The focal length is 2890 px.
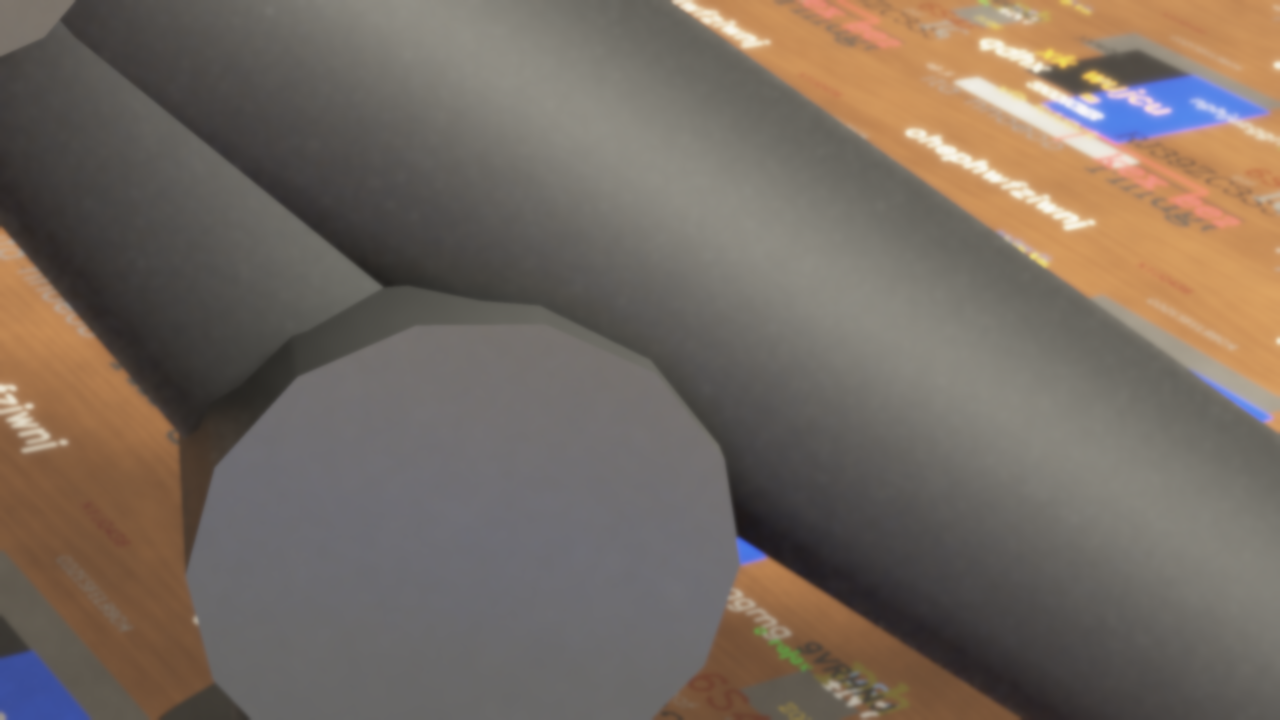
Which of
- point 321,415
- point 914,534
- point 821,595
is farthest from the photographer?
point 821,595

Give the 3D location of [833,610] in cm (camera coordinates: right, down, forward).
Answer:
(5.5, 7.1, 82.0)

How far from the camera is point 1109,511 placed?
58.4 centimetres

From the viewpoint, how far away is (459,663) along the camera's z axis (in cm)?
57.5

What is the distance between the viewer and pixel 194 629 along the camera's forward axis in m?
0.783

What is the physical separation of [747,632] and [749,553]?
0.145 ft

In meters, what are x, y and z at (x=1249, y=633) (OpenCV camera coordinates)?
(0.126, 0.057, 0.599)

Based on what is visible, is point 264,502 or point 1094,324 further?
point 1094,324

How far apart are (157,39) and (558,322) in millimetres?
92

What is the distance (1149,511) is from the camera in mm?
588

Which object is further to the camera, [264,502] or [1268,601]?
[1268,601]

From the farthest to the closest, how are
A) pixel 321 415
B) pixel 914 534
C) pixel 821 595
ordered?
pixel 821 595, pixel 914 534, pixel 321 415

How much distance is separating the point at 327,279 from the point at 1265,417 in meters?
0.482

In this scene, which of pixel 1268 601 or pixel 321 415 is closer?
pixel 321 415

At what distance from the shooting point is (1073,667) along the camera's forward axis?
59.9cm

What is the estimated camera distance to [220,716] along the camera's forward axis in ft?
2.245

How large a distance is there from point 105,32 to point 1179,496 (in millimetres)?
236

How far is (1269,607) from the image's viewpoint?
0.599 metres

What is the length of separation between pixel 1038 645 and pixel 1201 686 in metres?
0.036

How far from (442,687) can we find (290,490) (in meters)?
0.055

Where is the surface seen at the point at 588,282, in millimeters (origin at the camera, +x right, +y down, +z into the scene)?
(-10, -15, 548)

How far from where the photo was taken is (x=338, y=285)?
0.555 metres

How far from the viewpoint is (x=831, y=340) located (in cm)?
56.1
